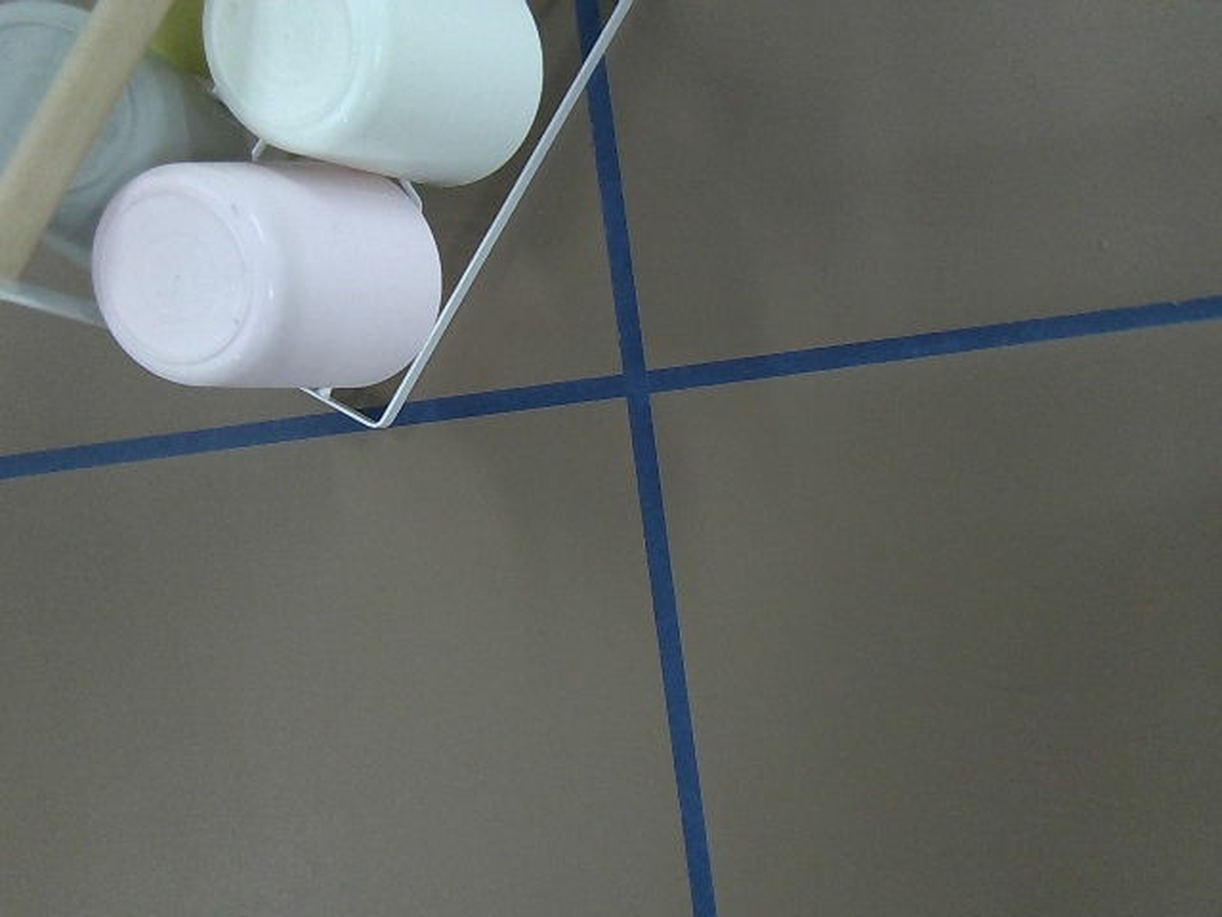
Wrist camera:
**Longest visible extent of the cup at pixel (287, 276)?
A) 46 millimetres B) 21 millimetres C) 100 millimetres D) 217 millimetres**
C) 100 millimetres

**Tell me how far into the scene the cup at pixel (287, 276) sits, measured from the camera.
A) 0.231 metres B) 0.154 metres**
A) 0.231 metres

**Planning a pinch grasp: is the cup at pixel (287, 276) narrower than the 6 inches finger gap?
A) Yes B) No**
A) Yes

